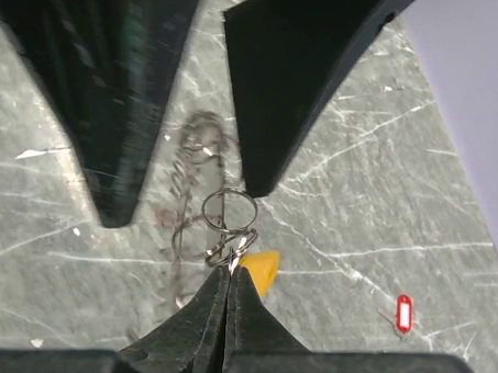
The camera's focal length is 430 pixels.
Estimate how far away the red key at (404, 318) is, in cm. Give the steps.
True span ~ 5.1 cm
Endpoints: (404, 294), (404, 334)
Span in the image = 334 - 294 = 40 px
Distance from the camera = focal length * true span / span in the image = 430 * 5.1 / 40 = 54.8 cm
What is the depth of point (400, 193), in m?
0.60
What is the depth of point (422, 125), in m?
0.66
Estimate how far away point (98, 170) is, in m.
0.12
